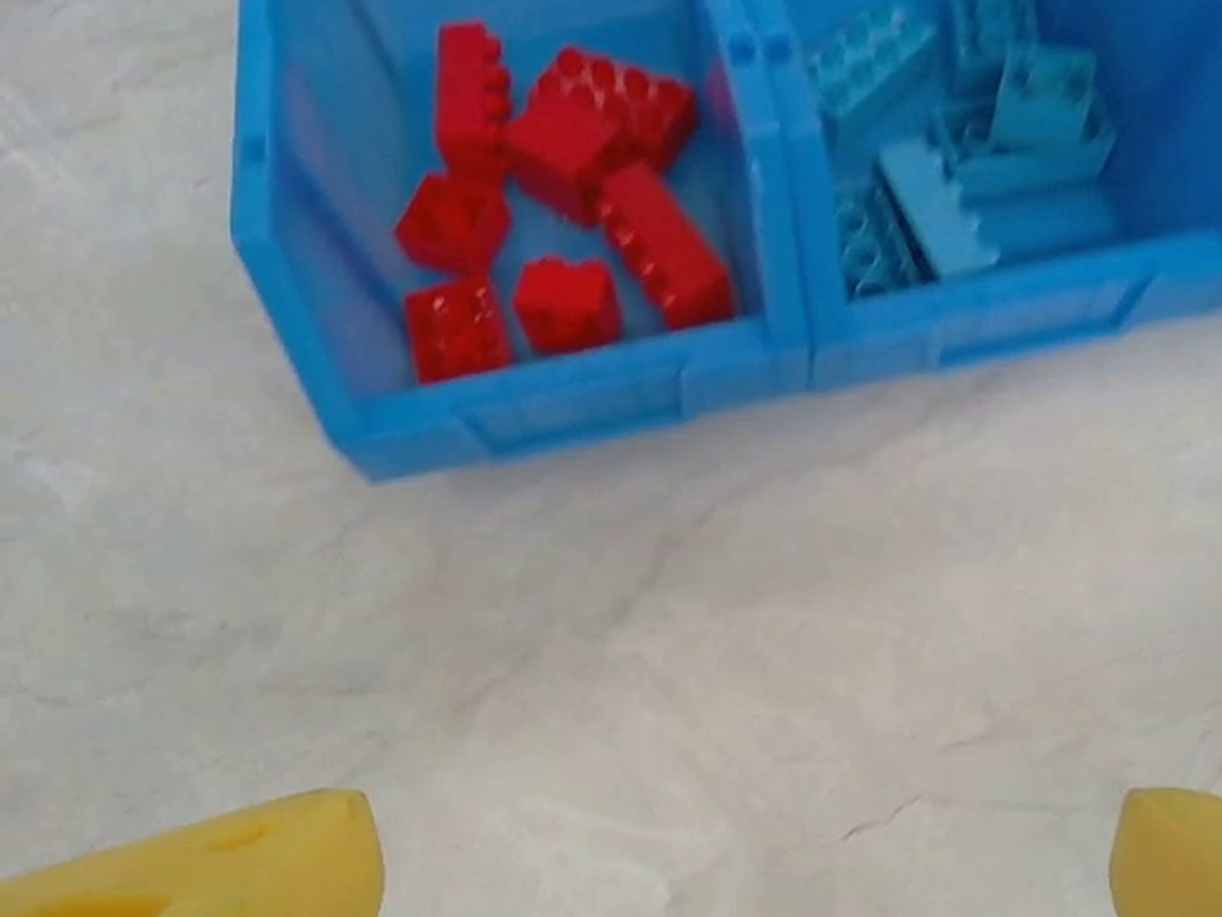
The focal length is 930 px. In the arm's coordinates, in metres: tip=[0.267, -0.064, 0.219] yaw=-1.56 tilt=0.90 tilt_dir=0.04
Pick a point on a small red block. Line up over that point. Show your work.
Small red block: pixel (457, 332)
Spot straight below the gripper: (772, 897)
Offset right in the image ~ -0.108 m
Offset up in the image ~ 0.185 m
Image right, in the arm's axes = (cos(yaw), sin(yaw)) = (cos(-1.56), sin(-1.56)) = (0.011, -1.000)
Image up, in the arm's axes = (-sin(yaw), cos(yaw)) = (1.000, 0.011)
Move = offset right * image right + offset up * image up = -0.108 * (0.011, -1.000) + 0.185 * (1.000, 0.011) = (0.184, 0.110) m
New position = tip + move = (0.267, -0.064) + (0.184, 0.110) = (0.451, 0.046) m
Distance to move = sqrt(0.184**2 + 0.110**2) = 0.214 m
Lined up already (within 0.02 m)? 0.214 >= 0.02, so no
